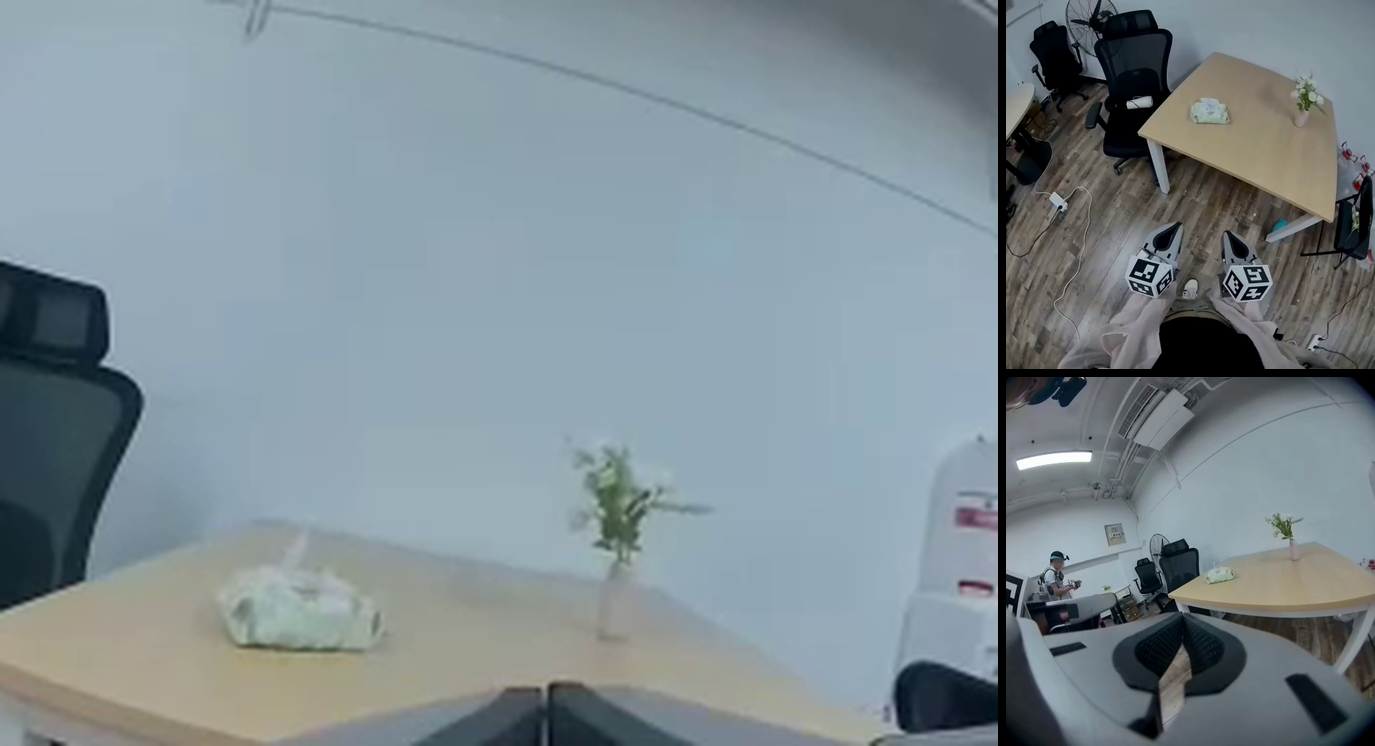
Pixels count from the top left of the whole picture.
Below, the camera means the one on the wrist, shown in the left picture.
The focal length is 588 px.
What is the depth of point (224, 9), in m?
1.375
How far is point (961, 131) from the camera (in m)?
1.836
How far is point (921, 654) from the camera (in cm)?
150.5
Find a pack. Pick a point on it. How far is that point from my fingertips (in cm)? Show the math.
Where the fingertips would meet: at (585, 682), depth ≈ 11.0 cm
Pack: at (295, 603), depth ≈ 56.8 cm
Ahead = object depth - fingertip depth = 56.8 - 11.0 = 45.8 cm
Right of the fingertips ≈ -26.5 cm
Down from the fingertips ≈ 14.5 cm
Distance = √(ahead² + right² + down²) = √(45.8² + (-26.5)² + 14.5²) = 54.9 cm
